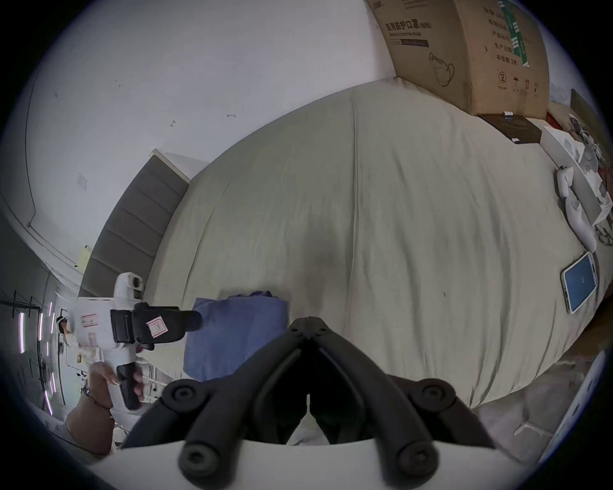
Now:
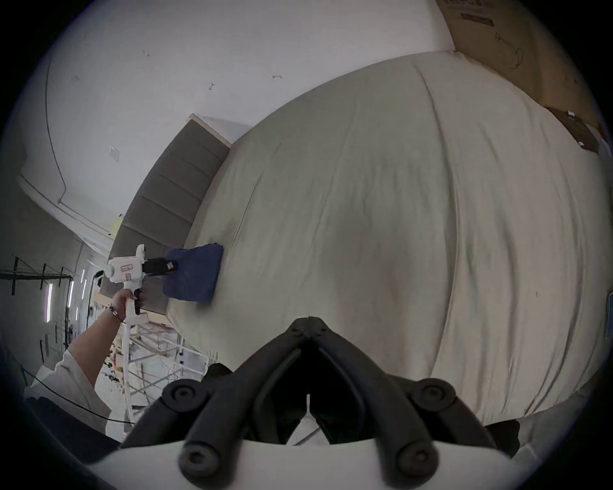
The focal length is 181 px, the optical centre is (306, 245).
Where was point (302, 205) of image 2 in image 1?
[240, 240]
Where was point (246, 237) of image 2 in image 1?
[199, 269]
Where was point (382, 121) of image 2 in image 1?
[308, 159]
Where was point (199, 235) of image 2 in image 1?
[160, 269]
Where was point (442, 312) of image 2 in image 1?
[344, 318]
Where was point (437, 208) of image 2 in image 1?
[340, 233]
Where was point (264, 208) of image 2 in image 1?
[213, 243]
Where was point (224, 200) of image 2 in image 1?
[182, 236]
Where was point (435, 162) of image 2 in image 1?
[344, 193]
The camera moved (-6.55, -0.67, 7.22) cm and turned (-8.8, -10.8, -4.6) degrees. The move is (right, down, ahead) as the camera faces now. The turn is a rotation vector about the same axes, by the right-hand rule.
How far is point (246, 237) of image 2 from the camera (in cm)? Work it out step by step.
In image 1: (199, 269)
Lens distortion: too large to triangulate
Estimated depth ≈ 43.4 cm
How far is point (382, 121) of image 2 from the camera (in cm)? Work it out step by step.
In image 1: (308, 159)
Lens distortion: too large to triangulate
Estimated depth ≈ 33.0 cm
